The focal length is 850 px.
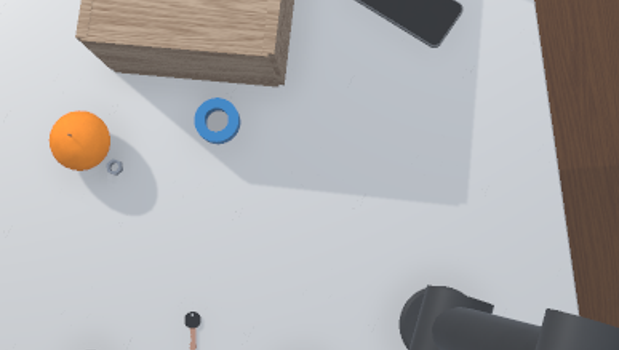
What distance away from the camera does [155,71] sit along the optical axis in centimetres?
111.4

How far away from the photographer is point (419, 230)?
3.606ft

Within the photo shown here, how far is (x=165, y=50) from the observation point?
3.285ft

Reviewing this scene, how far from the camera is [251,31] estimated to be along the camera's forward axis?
987 millimetres

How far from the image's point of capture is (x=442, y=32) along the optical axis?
3.687 ft

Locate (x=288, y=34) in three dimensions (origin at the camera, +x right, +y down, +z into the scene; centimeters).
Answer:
(-2.8, -18.7, 112.0)

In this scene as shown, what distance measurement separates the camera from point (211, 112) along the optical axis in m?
1.131

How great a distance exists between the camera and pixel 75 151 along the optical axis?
1064 millimetres

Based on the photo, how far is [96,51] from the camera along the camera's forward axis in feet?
3.423

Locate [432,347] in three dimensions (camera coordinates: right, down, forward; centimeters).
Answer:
(12.9, 18.2, 91.7)

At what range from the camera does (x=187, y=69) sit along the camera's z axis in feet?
3.564

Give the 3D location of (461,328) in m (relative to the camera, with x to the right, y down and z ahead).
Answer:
(0.146, 0.148, 0.838)
